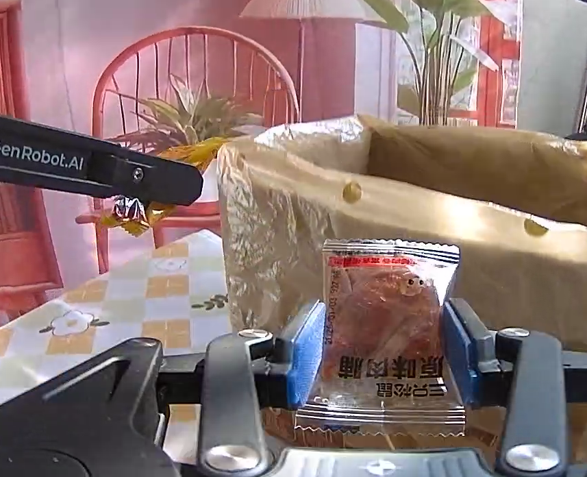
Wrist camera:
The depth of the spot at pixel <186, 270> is 0.669 m.
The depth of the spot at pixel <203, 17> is 0.856 m.
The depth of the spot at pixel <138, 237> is 1.008 m.
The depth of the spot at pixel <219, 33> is 0.872 m.
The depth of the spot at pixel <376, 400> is 0.125 m.
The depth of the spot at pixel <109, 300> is 0.600 m.
